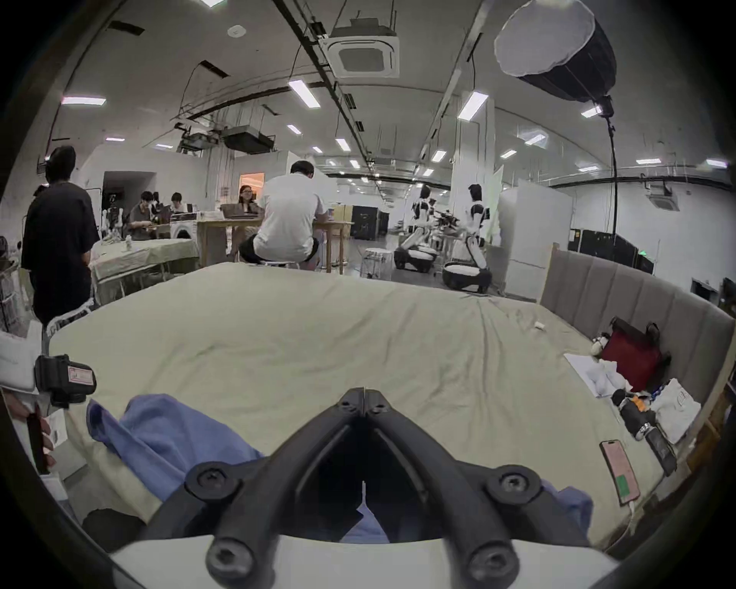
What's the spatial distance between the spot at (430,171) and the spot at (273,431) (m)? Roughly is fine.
9.00 metres
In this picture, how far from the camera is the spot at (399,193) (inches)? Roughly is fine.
306 inches
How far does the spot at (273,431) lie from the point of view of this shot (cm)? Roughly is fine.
26 centimetres
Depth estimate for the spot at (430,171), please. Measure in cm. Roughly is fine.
735 centimetres
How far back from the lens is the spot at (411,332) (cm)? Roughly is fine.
61 centimetres
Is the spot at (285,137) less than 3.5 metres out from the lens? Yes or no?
no
